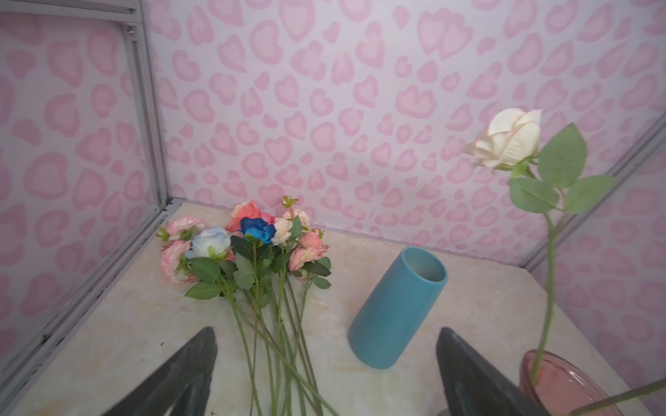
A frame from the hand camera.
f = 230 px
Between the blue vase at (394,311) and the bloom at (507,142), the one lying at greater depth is the blue vase.
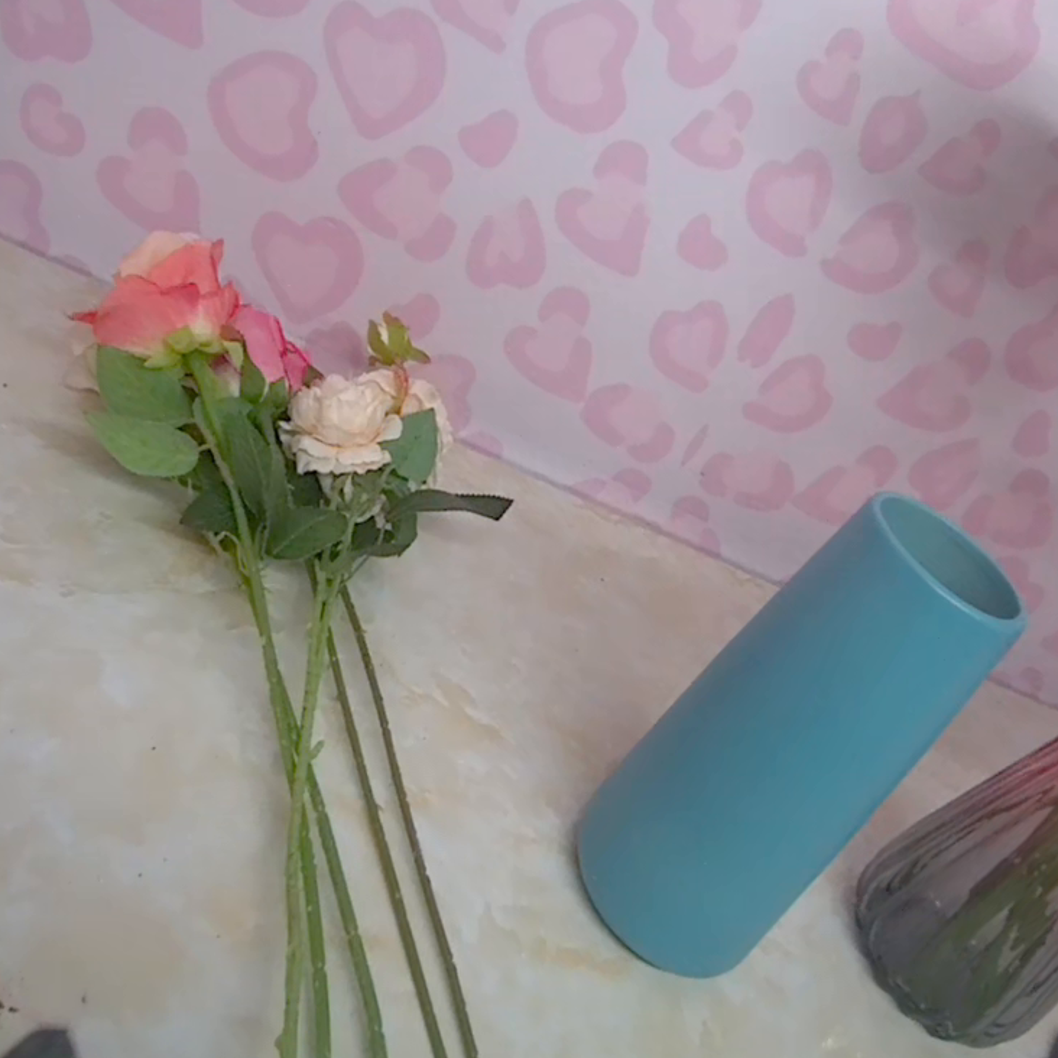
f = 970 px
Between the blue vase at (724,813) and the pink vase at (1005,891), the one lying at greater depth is the pink vase.
